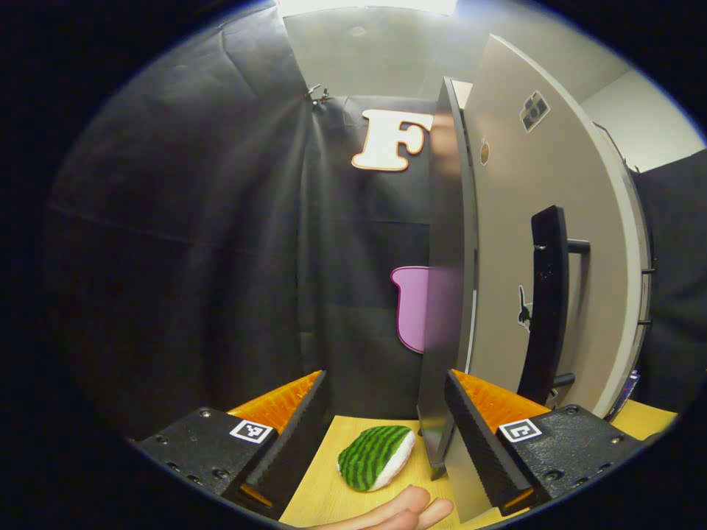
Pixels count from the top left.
1. How far off is point (389,211) from whoever took this picture?
65.7 cm
2. what is distance between point (490,107) and point (417,322)
59.7 cm
3. What's the length of the vector from point (374,404) to point (405,355)?
22.7 cm
4. Depth order question: does point (490,107) come after point (417,322) going away from the camera? (yes/no)
no
5. Find the depth of point (399,384).
62.1 cm
6. What's the as-the-crow-flies distance from point (369,316) to point (399,384)?
26.6 cm
7. Find the distance between point (374,404) and the camera.
62.7 cm
8. Guess how far point (369,316) is from the lens.
64.7 cm
